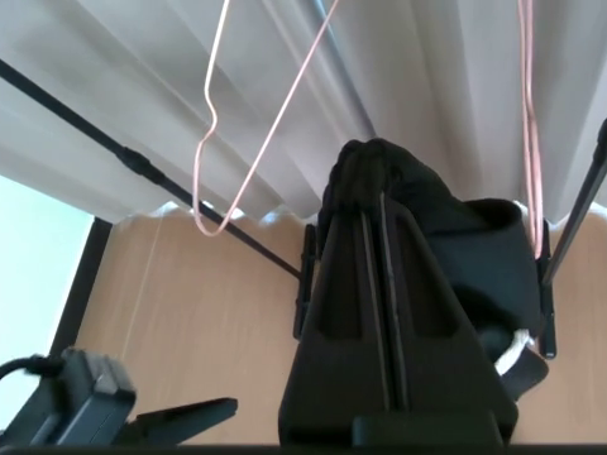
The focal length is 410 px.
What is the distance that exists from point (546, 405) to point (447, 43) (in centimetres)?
97.4

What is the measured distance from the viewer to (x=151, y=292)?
1.728m

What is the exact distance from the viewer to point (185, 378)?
1.500m

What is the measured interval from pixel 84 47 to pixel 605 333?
55.31 inches

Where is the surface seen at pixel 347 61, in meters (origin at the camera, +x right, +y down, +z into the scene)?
(0.070, -0.265, 0.650)

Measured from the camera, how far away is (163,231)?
184.6 cm

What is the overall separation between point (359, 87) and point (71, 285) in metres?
1.557

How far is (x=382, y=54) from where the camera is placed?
26.18 inches

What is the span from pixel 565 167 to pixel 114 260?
176.2cm

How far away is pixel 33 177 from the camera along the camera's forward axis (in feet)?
4.856

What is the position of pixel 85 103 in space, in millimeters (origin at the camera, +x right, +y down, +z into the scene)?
(-475, -273, 941)

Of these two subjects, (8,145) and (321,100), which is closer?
(321,100)

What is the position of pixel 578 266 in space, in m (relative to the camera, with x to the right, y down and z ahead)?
(0.807, 0.113, 1.135)

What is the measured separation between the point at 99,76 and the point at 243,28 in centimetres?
38.3

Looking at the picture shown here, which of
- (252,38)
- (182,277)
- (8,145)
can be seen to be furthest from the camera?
(182,277)

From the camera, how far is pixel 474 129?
2.488 feet

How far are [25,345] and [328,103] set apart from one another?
1.507 m

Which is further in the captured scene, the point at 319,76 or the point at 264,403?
the point at 264,403

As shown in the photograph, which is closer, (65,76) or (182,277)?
(65,76)

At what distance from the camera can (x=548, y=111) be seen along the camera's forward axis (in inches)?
28.66

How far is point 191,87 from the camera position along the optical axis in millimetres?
854

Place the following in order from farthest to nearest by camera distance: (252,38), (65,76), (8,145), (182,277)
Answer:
(182,277) → (8,145) → (65,76) → (252,38)

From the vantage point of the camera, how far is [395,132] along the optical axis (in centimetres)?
83.1
